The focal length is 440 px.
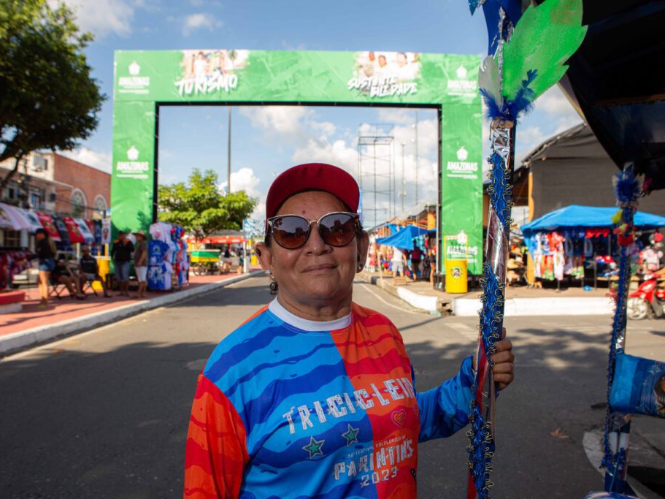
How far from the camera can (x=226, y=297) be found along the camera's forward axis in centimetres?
1487

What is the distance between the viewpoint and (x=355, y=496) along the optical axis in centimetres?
125

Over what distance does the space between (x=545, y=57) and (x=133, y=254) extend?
14.2 m

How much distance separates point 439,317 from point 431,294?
350 centimetres

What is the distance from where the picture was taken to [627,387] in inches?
101

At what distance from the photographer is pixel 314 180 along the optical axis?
148cm

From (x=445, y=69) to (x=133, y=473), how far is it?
1541 cm

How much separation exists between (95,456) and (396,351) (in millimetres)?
2916

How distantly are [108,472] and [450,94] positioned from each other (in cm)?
1515

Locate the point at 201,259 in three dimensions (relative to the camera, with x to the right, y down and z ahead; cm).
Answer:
(-835, 65, 2748)

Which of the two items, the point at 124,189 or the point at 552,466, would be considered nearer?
the point at 552,466

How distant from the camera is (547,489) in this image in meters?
2.97

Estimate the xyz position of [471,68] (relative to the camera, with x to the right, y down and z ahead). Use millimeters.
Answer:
(4801, -6278, 15307)

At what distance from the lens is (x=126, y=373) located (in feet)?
17.8

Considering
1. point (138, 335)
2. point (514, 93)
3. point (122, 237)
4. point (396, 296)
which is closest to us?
point (514, 93)

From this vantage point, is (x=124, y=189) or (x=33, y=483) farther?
(x=124, y=189)

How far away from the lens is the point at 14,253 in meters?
13.7

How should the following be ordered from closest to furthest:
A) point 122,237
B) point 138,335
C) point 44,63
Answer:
point 138,335 → point 44,63 → point 122,237

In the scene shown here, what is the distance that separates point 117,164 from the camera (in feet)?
47.7

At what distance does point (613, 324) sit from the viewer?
310 centimetres

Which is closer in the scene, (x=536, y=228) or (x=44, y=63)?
(x=44, y=63)

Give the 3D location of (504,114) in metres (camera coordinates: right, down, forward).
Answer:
(0.57, -0.45, 1.48)

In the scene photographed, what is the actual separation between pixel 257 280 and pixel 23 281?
11.3 meters
